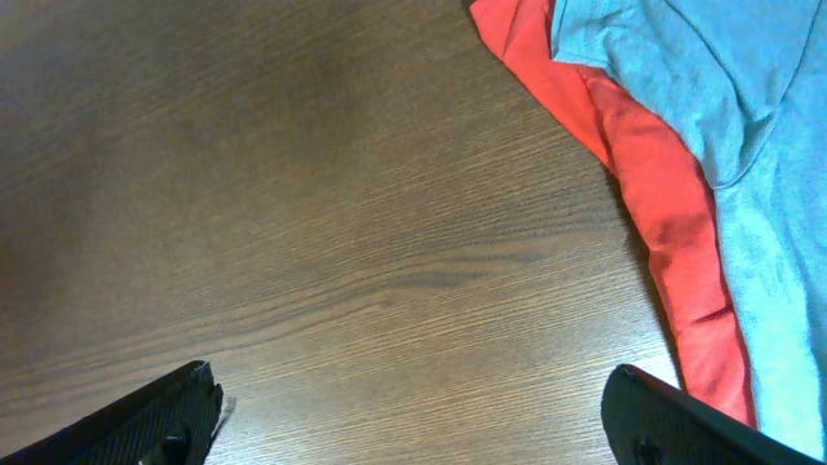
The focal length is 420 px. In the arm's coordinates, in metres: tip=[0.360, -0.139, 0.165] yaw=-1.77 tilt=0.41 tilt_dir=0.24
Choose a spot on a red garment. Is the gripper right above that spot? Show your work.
Red garment: at (636, 144)
Where the gripper would land: (460, 269)
Offset right in the image ≈ 0.094 m
Offset up in the image ≈ 0.074 m
Image right, in the arm's axes = (cos(yaw), sin(yaw)) = (cos(-1.77), sin(-1.77)) = (-0.198, -0.980)
Image up, in the arm's axes = (-sin(yaw), cos(yaw)) = (0.980, -0.198)
Move = offset right × image right + offset up × image up = 0.094 × (-0.198, -0.980) + 0.074 × (0.980, -0.198) = (0.054, -0.107) m
Target = tip + move = (0.360, -0.139) + (0.054, -0.107) = (0.414, -0.246) m
Length of the move = √(0.054² + (-0.107)²) = 0.120 m
Lined up (within 0.02 m)? 0.120 ≥ 0.02, so no
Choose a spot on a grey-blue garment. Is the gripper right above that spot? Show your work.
Grey-blue garment: at (719, 62)
Where the gripper would land: (460, 269)
Offset right in the image ≈ 0.129 m
Offset up in the image ≈ 0.113 m
Image right, in the arm's axes = (cos(yaw), sin(yaw)) = (cos(-1.77), sin(-1.77)) = (-0.198, -0.980)
Image up, in the arm's axes = (-sin(yaw), cos(yaw)) = (0.980, -0.198)
Move = offset right × image right + offset up × image up = 0.129 × (-0.198, -0.980) + 0.113 × (0.980, -0.198) = (0.085, -0.149) m
Target = tip + move = (0.360, -0.139) + (0.085, -0.149) = (0.445, -0.288) m
Length of the move = √(0.085² + (-0.149)²) = 0.172 m
Lined up (within 0.02 m)? 0.172 ≥ 0.02, so no
